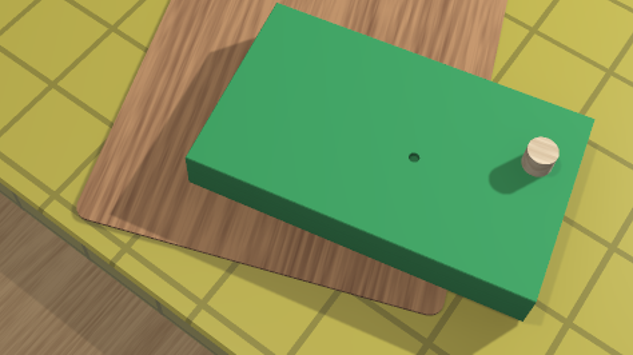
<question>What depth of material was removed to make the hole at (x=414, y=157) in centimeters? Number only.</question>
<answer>0.4</answer>
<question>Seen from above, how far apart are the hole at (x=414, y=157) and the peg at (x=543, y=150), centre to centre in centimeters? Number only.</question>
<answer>7.1</answer>
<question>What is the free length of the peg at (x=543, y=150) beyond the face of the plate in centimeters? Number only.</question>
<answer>1.5</answer>
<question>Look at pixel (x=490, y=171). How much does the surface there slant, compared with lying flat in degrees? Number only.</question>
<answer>0</answer>
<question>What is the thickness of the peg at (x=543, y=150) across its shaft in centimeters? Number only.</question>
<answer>1.8</answer>
